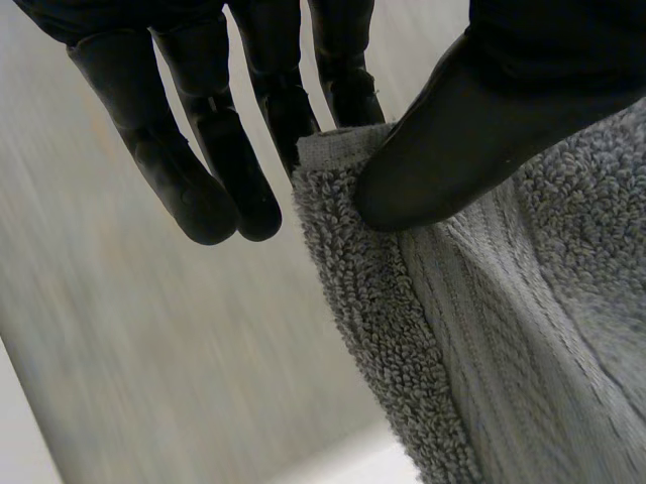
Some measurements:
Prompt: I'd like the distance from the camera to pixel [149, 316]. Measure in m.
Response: About 0.572 m from the camera.

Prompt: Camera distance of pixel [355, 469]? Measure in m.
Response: Roughly 0.531 m.

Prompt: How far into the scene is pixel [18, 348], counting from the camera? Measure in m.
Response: Somewhere near 0.544 m.

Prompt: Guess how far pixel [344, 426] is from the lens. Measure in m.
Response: Roughly 0.605 m from the viewpoint.

